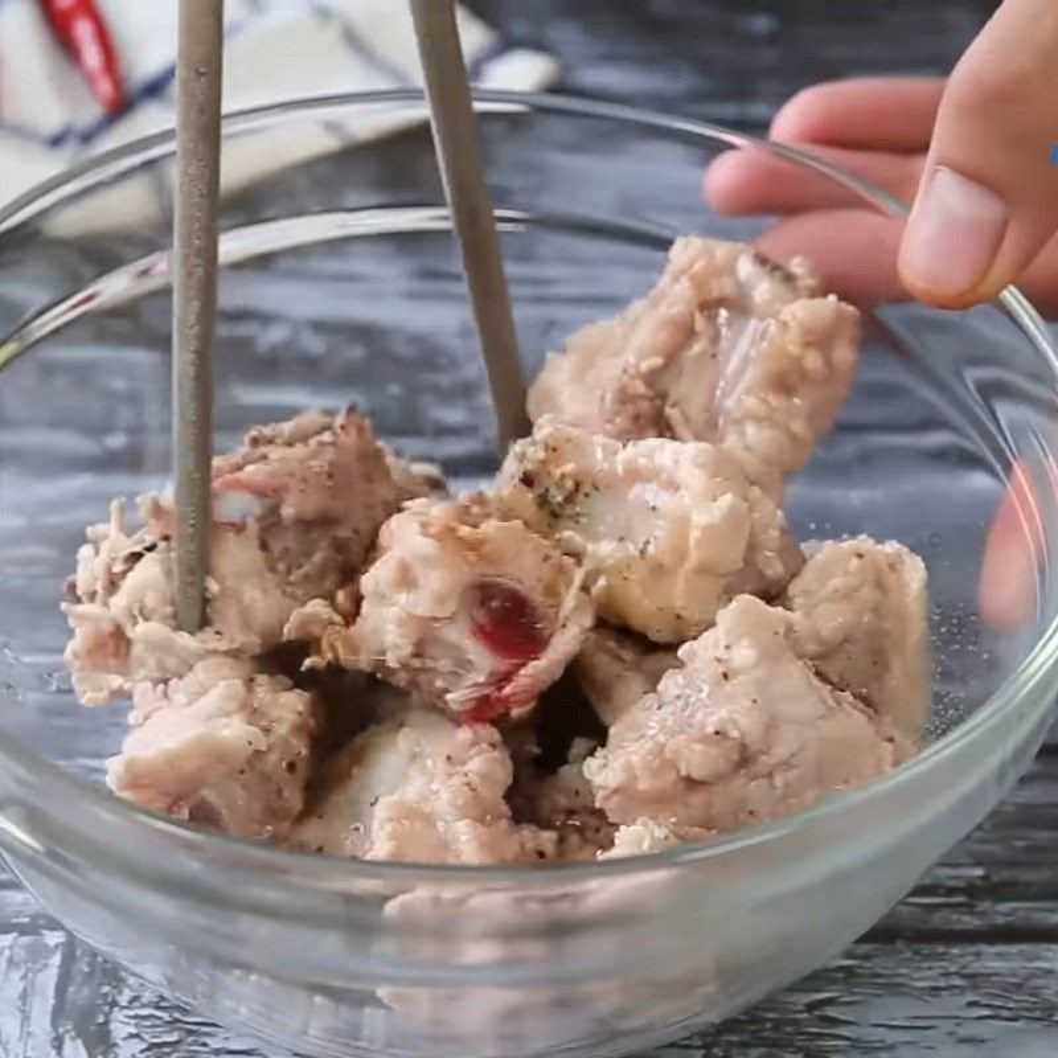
> From this vantage point, how far off is the bone in meat piece seen at (255, 553)?
A: 586 mm
B: 339 mm
C: 196 mm
B
> the depth at the spot at (206, 250)?
A: 463 mm
B: 318 mm
C: 219 mm
B
> The spot at (722, 189) vs the spot at (89, 831), which is nearer the lens?
A: the spot at (722, 189)
B: the spot at (89, 831)
B
> Checking: how far is the spot at (993, 171) from my camera right now?
A: 340 mm
B: 156 mm
A
> What's the as-the-crow-flies distance from the spot at (206, 250) to the bone in meat piece seen at (255, 553)?
A: 21 mm
B: 43 mm
B
